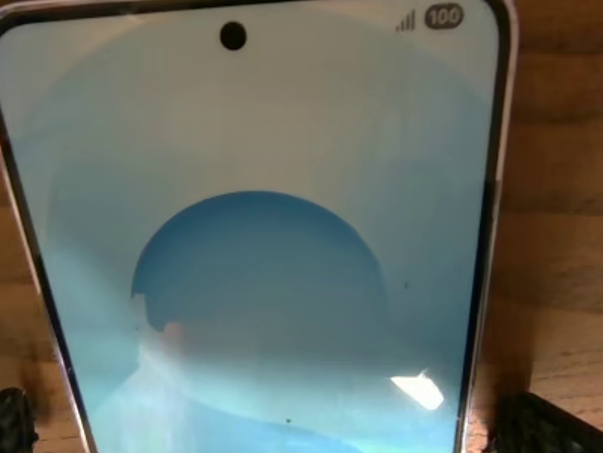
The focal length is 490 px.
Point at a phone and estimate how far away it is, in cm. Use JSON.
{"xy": [248, 127], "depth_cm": 7.1}
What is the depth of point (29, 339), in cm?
9.1
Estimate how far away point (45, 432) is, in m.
0.100
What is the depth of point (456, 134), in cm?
7.2
